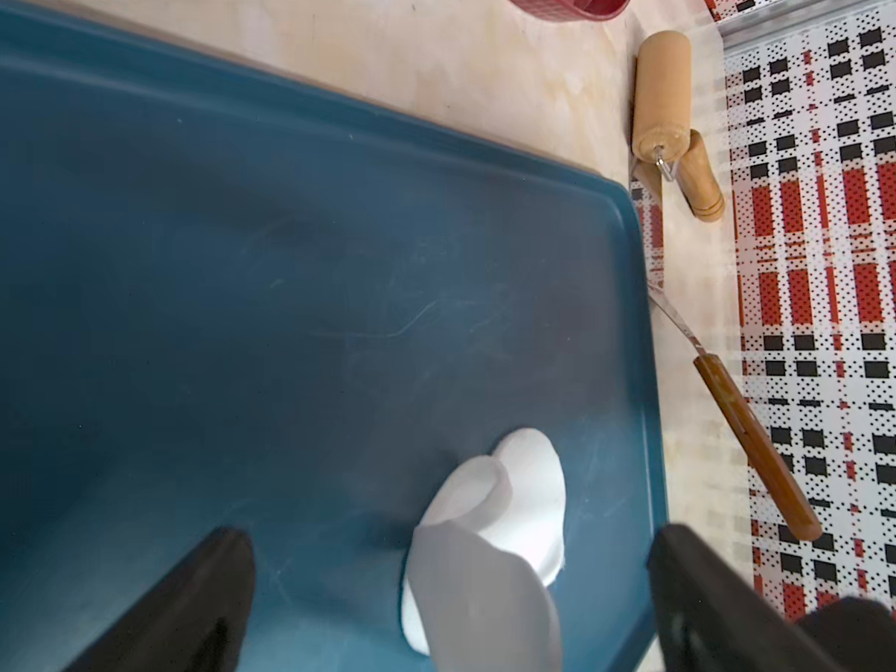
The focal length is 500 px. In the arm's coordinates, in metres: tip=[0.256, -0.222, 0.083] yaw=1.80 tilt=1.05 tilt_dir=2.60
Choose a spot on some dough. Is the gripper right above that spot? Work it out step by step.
Dough: at (529, 503)
Spot straight below the gripper: (264, 504)
Error right in the image ≈ 0.126 m
Error up in the image ≈ -0.020 m
Image right, in the arm's axes = (cos(yaw), sin(yaw)) = (cos(1.80), sin(1.80)) = (-0.227, 0.974)
Image up, in the arm's axes = (-sin(yaw), cos(yaw)) = (-0.974, -0.227)
Move = error right * image right + error up * image up = 0.126 * (-0.227, 0.974) + (-0.020) * (-0.974, -0.227) = (-0.009, 0.127) m
New position = tip + move = (0.256, -0.222) + (-0.009, 0.127) = (0.247, -0.095) m
Distance to move = sqrt((-0.009)^2 + 0.127^2) = 0.127 m
Lined up (within 0.02 m)? 0.127 >= 0.02, so no
